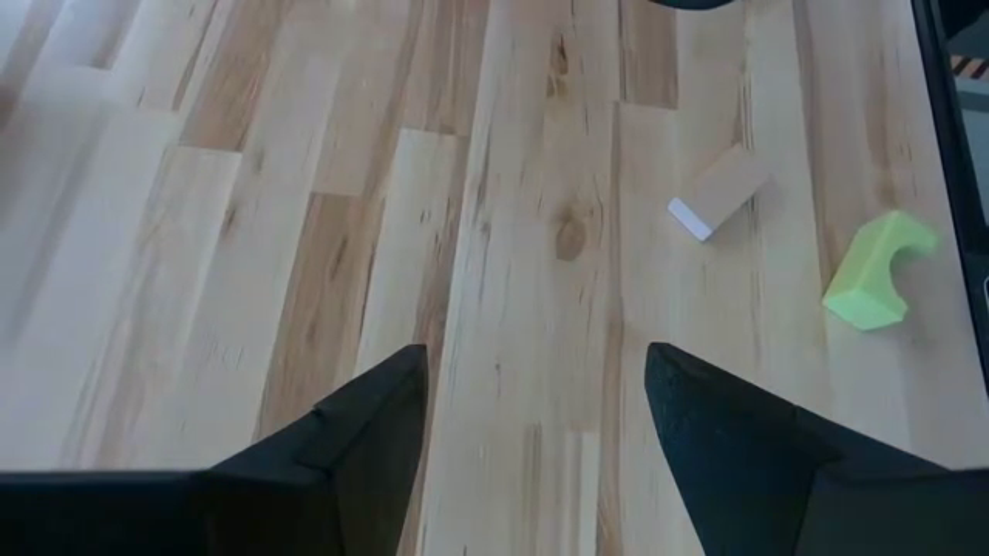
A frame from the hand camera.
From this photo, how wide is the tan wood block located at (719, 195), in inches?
1.2
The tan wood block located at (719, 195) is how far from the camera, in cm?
29.9
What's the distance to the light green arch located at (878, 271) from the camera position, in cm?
27.5
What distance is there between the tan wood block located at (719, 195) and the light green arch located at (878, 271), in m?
0.094
